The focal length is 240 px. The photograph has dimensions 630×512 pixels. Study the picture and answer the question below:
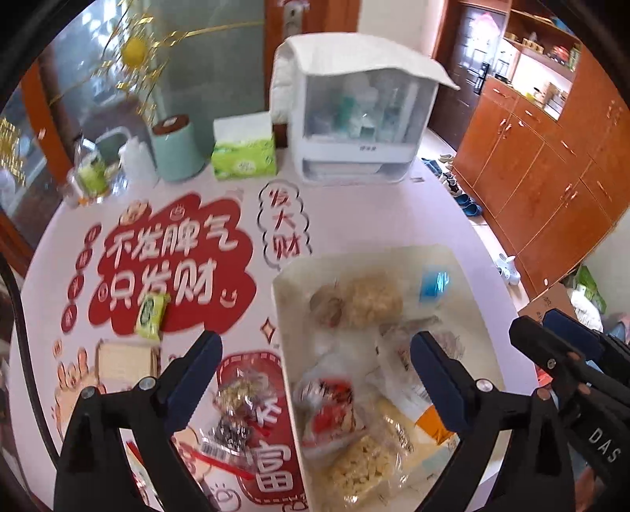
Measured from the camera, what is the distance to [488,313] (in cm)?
33.8

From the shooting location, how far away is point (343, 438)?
0.675 ft

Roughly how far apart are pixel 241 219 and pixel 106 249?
0.296 meters

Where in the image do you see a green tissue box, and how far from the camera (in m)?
[244, 154], 0.429 m

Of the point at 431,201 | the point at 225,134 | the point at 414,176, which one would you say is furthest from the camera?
the point at 414,176

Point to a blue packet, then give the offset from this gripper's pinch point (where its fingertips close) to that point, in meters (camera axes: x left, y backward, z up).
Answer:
[433, 282], offset (-0.163, -0.169, 0.014)

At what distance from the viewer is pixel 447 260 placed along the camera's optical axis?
0.301 meters

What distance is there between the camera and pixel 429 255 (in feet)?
1.029

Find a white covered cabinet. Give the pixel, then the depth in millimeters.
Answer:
(358,114), 355 millimeters

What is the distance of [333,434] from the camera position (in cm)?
19.8

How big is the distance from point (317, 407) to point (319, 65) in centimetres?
41.2

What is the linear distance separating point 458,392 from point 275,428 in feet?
0.816

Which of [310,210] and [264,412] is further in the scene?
[310,210]

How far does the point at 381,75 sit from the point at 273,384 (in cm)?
48.1

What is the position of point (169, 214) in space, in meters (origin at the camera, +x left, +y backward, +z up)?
(0.281, -0.406, 0.101)

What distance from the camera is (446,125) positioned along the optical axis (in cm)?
219.6

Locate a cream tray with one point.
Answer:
(280, 292)

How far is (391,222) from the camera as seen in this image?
43.1cm

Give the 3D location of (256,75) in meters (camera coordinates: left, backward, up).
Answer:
(0.127, -0.404, 0.427)

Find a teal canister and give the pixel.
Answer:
(177, 150)

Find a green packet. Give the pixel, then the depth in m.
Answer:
(152, 311), 0.284 m

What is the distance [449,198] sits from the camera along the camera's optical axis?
0.493 meters

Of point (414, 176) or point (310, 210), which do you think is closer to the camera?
point (310, 210)
